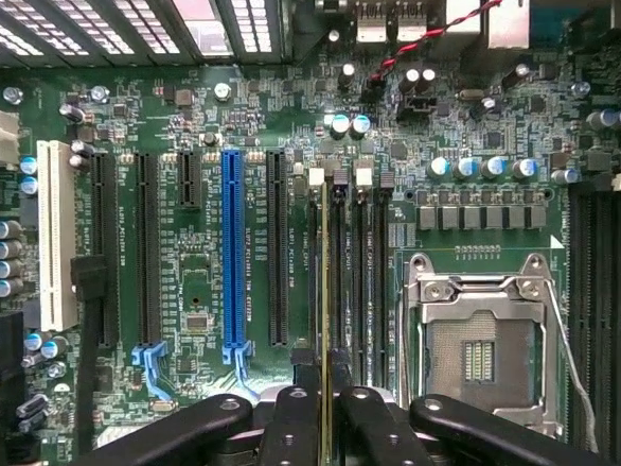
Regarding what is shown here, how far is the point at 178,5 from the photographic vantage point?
147 mm

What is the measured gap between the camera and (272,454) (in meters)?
0.078

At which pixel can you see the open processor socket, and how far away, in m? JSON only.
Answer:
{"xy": [480, 346], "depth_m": 0.202}

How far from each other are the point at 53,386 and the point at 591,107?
0.297 metres

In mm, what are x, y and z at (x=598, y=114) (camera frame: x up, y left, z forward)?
(56, -137, 200)

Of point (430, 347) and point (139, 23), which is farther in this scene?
point (430, 347)

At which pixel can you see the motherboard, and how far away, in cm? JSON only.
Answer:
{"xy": [193, 165], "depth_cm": 19.2}

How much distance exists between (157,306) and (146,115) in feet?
0.302

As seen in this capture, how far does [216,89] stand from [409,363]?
0.160m

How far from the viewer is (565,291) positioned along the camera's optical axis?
0.205m

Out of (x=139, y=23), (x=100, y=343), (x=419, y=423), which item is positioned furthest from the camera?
(x=100, y=343)

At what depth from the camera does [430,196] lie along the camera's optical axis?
0.665 feet

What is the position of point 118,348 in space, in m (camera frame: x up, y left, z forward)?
(-0.056, 0.094, 0.200)

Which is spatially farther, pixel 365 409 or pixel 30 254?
pixel 30 254

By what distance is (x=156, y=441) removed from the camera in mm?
83

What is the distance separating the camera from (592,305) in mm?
204

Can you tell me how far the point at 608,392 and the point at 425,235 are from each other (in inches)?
4.66

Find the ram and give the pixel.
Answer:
(326, 293)

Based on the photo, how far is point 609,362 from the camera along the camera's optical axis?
0.206m

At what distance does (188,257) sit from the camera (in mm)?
200
